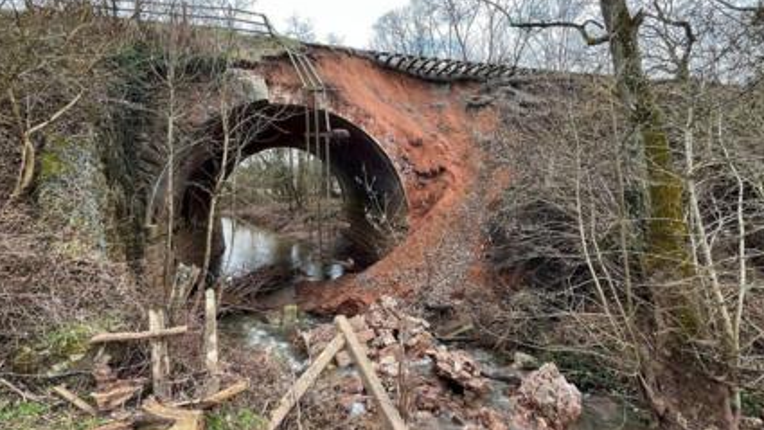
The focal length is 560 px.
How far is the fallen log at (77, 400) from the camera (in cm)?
480.3
